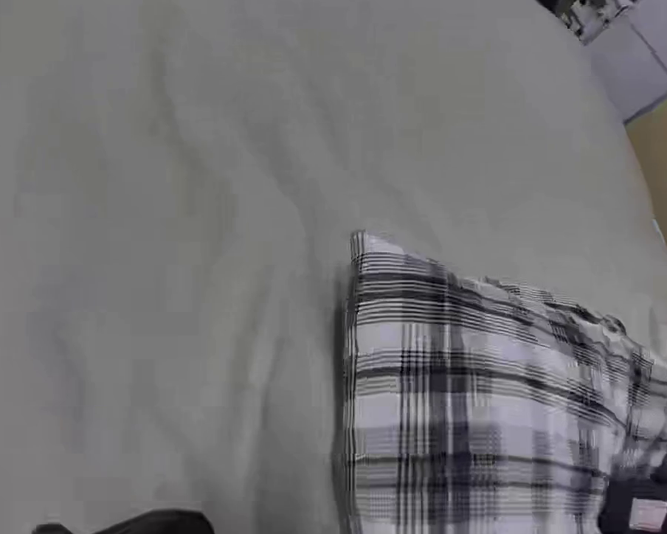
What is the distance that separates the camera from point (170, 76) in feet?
0.80

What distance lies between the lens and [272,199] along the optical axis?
0.759 ft

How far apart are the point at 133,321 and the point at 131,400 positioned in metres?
0.03

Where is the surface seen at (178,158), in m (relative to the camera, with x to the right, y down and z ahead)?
(-0.086, -0.059, 0.219)

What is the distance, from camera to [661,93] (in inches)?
49.20

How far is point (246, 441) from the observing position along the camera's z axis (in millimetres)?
163

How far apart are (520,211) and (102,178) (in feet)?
1.02

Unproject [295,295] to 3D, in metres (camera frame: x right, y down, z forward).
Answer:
(-0.019, 0.014, 0.208)

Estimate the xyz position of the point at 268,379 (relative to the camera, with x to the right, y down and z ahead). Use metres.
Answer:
(-0.030, 0.049, 0.181)

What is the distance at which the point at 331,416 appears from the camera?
0.18 m

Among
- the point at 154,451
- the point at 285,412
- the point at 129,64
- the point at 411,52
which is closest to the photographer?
the point at 154,451

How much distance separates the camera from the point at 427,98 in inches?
13.95

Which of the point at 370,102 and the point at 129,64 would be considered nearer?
the point at 129,64

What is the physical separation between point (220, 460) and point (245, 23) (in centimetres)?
30.6

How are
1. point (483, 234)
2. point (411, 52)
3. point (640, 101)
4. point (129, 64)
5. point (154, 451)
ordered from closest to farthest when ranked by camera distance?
point (154, 451) → point (129, 64) → point (483, 234) → point (411, 52) → point (640, 101)

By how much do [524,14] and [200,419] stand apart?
894 millimetres

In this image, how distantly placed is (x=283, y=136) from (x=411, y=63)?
0.19m

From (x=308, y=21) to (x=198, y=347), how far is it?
299 mm

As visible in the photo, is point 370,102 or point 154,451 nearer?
point 154,451

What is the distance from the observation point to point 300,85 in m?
0.29

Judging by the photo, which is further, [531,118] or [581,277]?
[531,118]

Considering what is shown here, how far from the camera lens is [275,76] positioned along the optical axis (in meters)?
0.28

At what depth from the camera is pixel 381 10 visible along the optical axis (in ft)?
1.32
